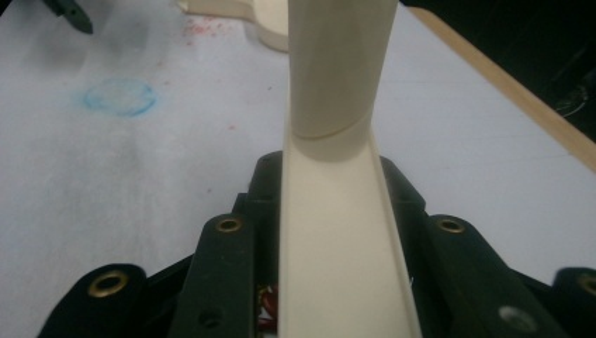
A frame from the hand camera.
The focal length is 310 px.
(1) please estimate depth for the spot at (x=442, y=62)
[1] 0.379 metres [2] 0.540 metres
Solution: 1
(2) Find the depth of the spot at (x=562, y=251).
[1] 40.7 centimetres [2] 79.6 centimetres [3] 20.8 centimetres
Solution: 3
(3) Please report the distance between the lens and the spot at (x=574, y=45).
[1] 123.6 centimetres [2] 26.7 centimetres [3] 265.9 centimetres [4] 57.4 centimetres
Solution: 1
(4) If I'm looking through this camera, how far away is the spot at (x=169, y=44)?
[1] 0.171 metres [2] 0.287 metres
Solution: 2
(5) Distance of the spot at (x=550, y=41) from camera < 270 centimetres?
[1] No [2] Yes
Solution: 2
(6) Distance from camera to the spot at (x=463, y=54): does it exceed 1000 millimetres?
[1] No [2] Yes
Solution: 1
